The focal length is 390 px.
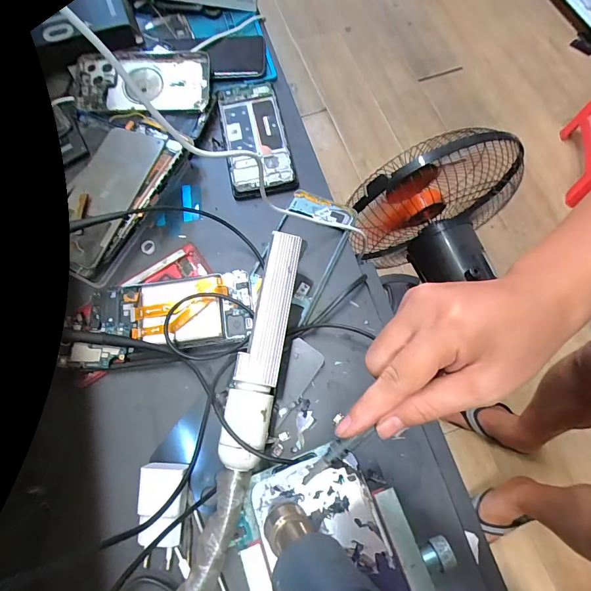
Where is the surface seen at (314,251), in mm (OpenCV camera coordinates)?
(20, -46, 412)

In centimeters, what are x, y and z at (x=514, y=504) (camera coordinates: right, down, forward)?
(50.2, 47.9, 90.5)

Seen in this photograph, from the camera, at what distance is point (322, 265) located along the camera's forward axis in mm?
403

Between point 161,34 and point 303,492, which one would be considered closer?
point 303,492

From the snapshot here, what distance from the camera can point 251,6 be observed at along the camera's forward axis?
0.540 m

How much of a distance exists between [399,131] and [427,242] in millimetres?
951

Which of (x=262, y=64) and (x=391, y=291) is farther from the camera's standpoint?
(x=391, y=291)

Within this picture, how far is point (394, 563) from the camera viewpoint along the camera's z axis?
0.810ft

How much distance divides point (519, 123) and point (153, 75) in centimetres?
139.6

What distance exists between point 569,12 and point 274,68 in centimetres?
164.4

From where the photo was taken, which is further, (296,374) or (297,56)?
(297,56)

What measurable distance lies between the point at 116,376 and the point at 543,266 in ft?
1.180

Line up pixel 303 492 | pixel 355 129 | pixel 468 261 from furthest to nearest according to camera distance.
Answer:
pixel 355 129
pixel 468 261
pixel 303 492

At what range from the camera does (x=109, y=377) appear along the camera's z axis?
1.196ft

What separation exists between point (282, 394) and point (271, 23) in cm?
182.8

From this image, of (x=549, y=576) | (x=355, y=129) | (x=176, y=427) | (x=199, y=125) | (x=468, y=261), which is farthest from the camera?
(x=355, y=129)

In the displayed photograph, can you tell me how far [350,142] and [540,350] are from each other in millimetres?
1332

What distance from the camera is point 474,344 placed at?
224 millimetres

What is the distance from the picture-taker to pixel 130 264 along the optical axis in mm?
409

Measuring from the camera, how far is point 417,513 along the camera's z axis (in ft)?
1.055

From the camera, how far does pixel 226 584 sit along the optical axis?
305 mm

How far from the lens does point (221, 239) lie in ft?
1.377

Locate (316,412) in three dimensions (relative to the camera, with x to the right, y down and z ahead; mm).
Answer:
(18, 104, 351)
